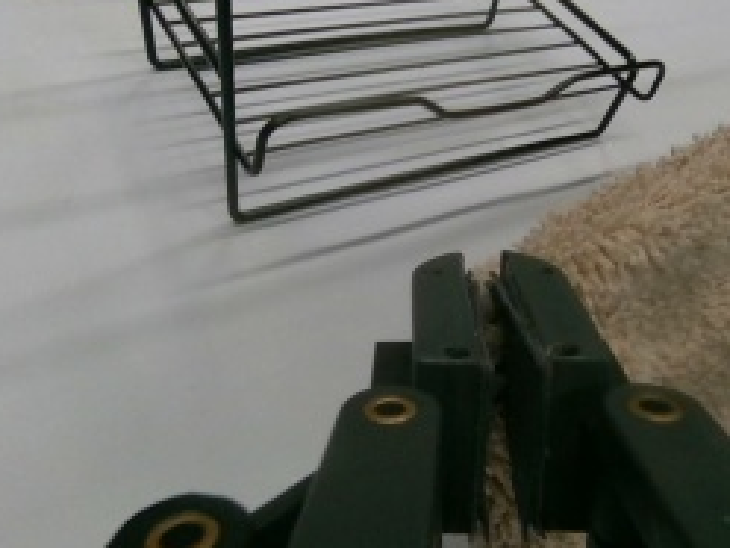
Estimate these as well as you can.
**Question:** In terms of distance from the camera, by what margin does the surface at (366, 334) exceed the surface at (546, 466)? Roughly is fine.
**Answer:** 6in.

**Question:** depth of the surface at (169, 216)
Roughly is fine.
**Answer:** 10in.

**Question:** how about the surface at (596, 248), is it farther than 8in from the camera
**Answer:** No.

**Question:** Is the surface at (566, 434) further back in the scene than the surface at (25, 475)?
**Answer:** No.

